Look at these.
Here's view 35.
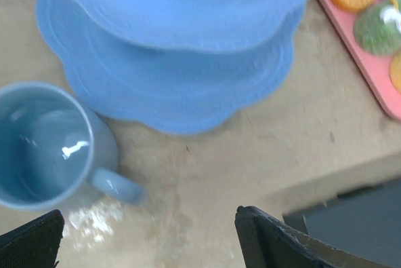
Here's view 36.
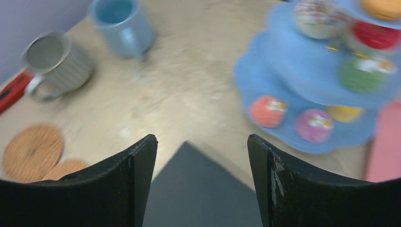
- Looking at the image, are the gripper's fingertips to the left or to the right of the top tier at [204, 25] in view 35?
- Left.
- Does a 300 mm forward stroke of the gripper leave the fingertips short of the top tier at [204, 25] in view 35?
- No.
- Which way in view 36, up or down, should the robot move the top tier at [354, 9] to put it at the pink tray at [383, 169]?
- Down.
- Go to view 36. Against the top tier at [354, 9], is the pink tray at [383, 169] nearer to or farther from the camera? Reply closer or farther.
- Farther.
